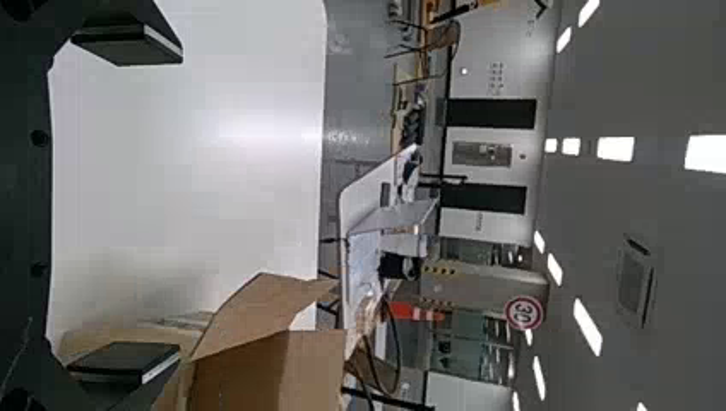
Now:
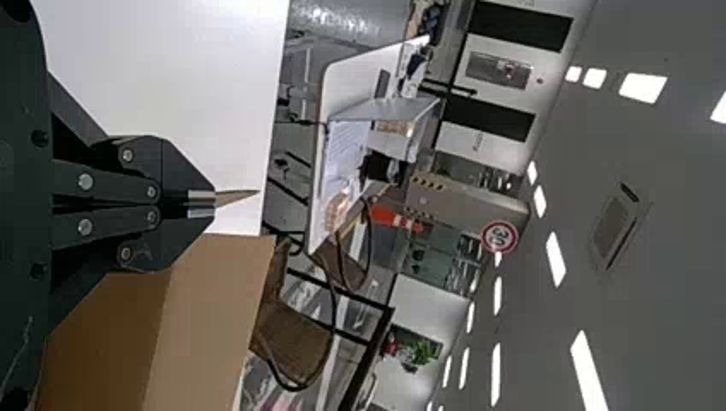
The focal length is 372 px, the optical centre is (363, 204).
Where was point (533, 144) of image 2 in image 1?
[532, 215]
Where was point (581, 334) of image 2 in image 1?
[640, 406]
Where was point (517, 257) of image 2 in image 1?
[548, 332]
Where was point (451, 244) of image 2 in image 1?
[476, 329]
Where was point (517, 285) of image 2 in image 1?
[556, 361]
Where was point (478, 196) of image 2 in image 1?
[492, 274]
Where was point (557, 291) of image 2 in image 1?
[599, 360]
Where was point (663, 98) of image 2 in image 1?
[637, 155]
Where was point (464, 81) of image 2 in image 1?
[453, 169]
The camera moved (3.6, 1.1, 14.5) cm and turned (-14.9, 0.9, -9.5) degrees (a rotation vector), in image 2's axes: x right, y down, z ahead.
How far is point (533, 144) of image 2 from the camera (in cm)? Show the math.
Same point in image 1: (532, 215)
Lens distortion: small
Corrected for the turn = (532, 215) rotated by (14.9, -0.9, 9.5) degrees = (532, 145)
Parallax in x = 532 - 533 = -1 px, too small to triangulate
Depth ≈ 936.0 cm
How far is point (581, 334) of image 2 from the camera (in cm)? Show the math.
Same point in image 1: (640, 406)
Lens distortion: small
Corrected for the turn = (640, 406) rotated by (14.9, -0.9, 9.5) degrees = (577, 329)
Parallax in y = 329 - 334 = -5 px, too small to triangulate
Depth ≈ 368.2 cm
